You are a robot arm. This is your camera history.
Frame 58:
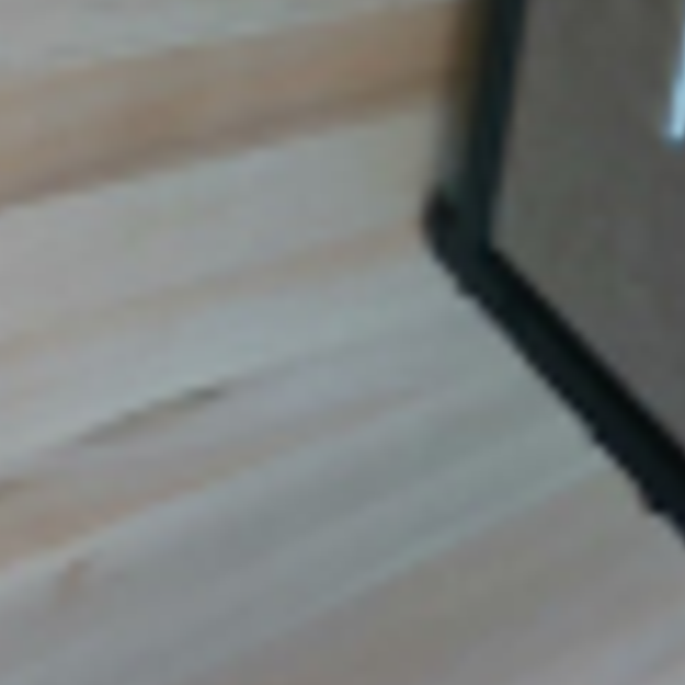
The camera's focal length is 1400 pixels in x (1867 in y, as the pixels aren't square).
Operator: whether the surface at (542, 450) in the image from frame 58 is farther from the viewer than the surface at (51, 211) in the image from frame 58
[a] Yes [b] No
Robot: a
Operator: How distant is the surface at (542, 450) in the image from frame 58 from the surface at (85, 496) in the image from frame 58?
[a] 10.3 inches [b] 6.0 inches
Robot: a
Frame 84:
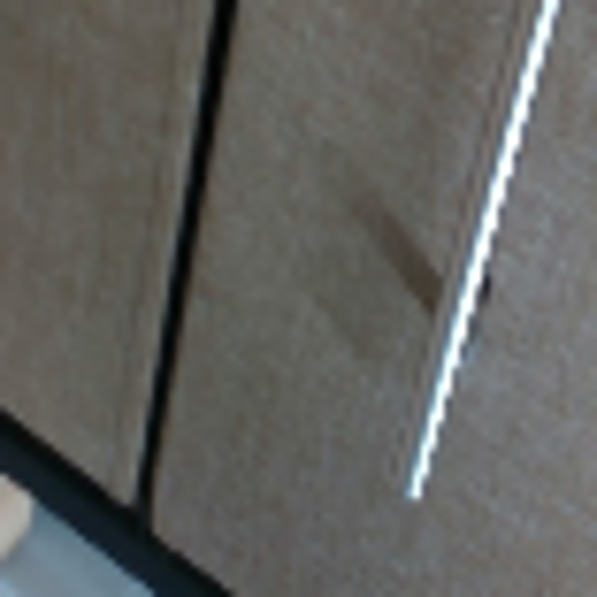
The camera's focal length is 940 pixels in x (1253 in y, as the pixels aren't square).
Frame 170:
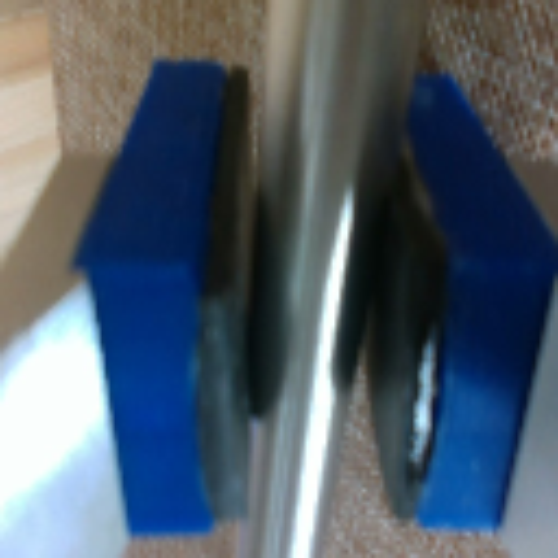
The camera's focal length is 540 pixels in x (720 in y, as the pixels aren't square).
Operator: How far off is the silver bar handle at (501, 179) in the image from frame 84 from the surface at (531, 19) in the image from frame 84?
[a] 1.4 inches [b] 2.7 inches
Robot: a
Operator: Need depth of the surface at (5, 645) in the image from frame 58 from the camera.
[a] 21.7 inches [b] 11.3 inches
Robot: a
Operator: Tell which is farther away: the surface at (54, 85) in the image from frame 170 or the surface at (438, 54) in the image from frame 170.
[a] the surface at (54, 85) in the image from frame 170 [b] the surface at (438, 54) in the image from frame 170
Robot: a
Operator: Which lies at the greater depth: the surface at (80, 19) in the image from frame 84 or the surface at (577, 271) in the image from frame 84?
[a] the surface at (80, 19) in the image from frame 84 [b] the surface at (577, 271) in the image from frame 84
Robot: a
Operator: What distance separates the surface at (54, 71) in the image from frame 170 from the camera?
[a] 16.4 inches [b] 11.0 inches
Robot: a
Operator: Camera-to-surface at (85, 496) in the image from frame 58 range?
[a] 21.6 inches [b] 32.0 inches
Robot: a
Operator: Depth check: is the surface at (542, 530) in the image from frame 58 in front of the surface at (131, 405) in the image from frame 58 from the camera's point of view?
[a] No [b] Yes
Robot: a
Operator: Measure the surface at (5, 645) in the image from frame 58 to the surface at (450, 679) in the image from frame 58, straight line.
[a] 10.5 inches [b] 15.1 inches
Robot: a
